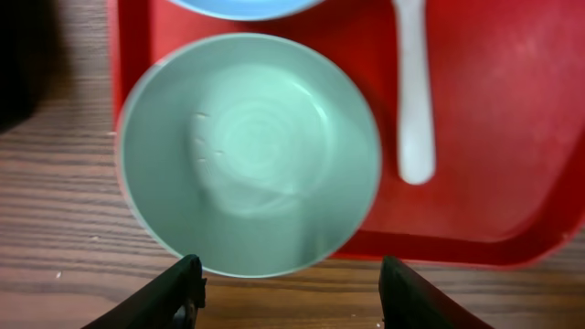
Query: How far away from the fingertips is the red tray at (x=496, y=211)? I need it in cm.
Result: 18.7
